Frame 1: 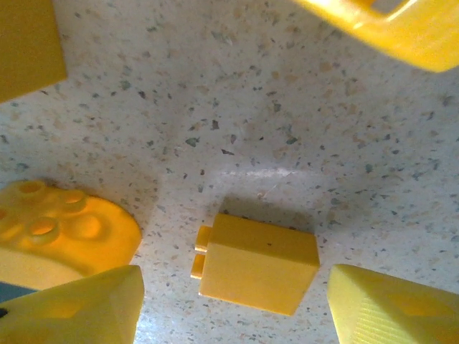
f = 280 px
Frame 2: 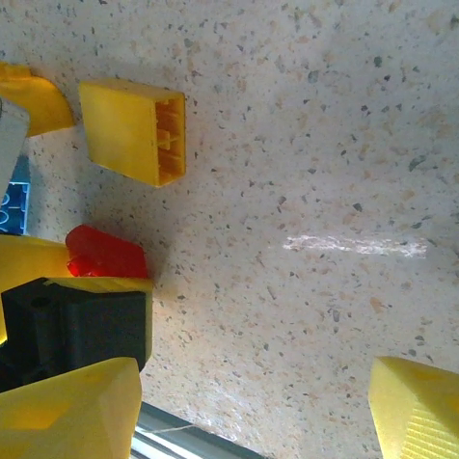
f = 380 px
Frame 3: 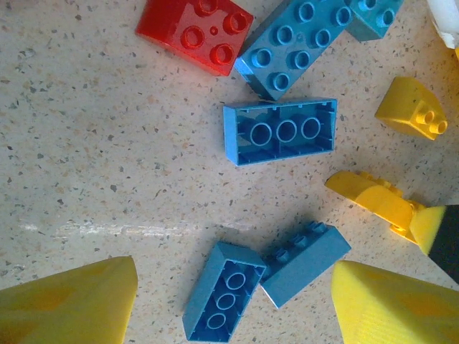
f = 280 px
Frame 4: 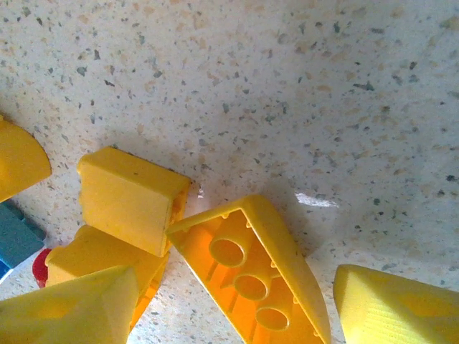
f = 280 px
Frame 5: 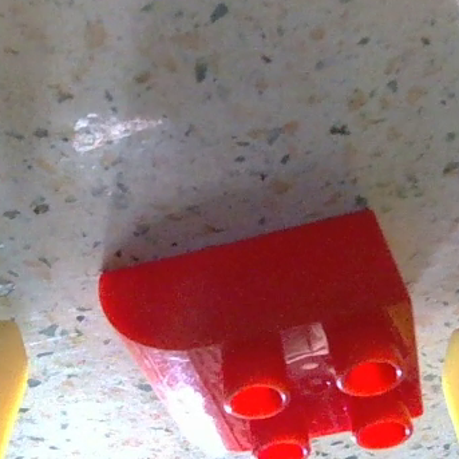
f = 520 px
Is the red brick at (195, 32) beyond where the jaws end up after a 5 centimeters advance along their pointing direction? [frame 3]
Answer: Yep.
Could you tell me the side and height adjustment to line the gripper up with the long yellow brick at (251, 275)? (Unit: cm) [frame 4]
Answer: 0.5 centimeters to the right, 0.1 centimeters up.
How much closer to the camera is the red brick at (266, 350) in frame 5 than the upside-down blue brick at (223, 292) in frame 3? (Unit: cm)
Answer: 10.1 centimeters.
